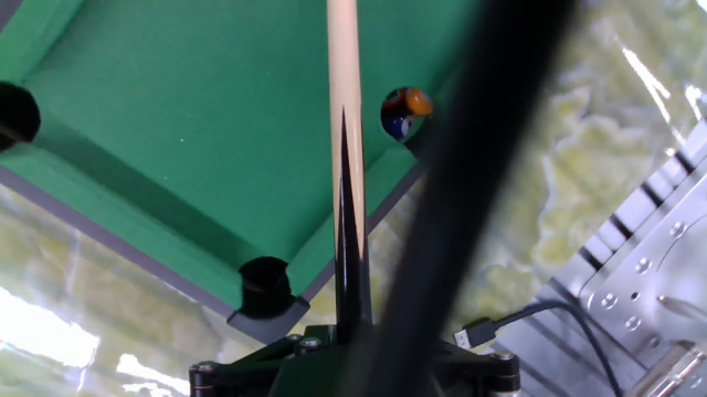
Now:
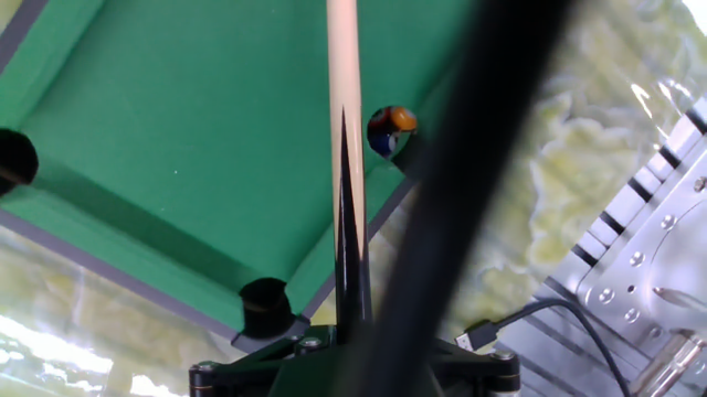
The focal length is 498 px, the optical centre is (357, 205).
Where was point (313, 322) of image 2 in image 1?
[312, 309]
